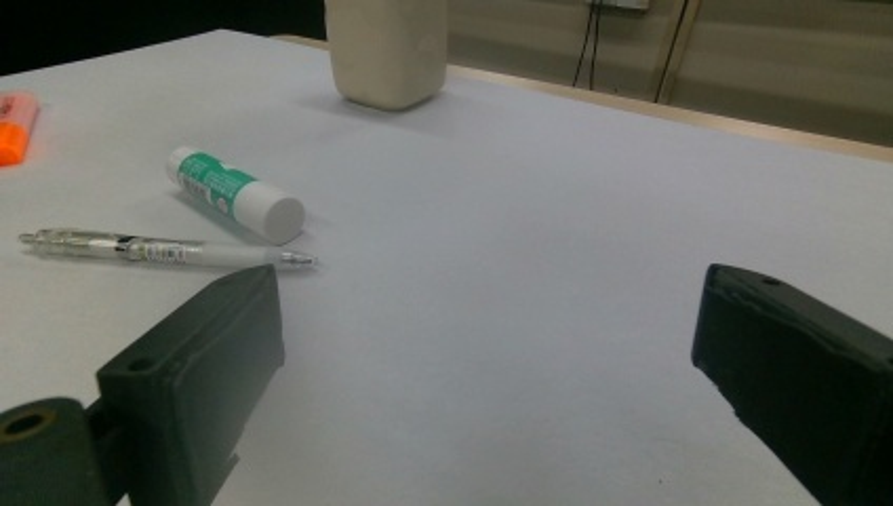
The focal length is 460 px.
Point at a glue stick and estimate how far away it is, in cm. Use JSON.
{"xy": [264, 209], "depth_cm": 22.0}
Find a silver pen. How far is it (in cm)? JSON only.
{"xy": [53, 241], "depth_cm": 22.0}
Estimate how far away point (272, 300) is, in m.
0.086
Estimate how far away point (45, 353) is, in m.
0.176
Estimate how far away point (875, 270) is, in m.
0.224
